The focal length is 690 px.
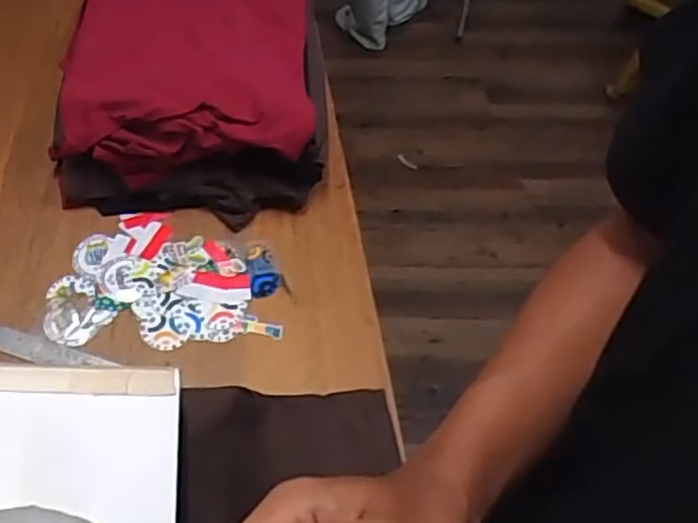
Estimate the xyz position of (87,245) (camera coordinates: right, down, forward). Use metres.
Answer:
(-0.322, -0.018, 0.818)

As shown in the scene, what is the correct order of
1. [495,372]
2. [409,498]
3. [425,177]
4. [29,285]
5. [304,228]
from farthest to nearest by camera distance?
1. [425,177]
2. [304,228]
3. [29,285]
4. [495,372]
5. [409,498]

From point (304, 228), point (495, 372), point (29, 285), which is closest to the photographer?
point (495, 372)

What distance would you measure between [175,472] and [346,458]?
244mm

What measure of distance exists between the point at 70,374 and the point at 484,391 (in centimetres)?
34.1

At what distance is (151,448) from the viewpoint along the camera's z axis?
554 mm

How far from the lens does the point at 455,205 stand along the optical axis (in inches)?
80.82

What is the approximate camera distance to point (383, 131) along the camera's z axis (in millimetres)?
2159

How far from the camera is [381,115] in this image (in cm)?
218.9

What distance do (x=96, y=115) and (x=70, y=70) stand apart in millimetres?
102

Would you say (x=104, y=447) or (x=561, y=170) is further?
(x=561, y=170)

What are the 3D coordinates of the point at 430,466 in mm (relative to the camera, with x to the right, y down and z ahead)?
(35, 96, 371)

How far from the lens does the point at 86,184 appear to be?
836 mm

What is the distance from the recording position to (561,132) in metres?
2.328

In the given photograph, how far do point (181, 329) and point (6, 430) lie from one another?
0.920 feet

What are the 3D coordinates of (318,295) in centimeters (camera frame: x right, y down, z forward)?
(-4.1, 3.7, 85.1)

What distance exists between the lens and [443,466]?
37.2 centimetres

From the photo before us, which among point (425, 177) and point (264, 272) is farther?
point (425, 177)

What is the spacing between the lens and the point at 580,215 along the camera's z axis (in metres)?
2.109

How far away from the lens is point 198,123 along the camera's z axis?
0.807 m

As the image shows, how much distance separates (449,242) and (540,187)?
1.215ft

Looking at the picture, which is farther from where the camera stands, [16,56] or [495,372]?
[16,56]
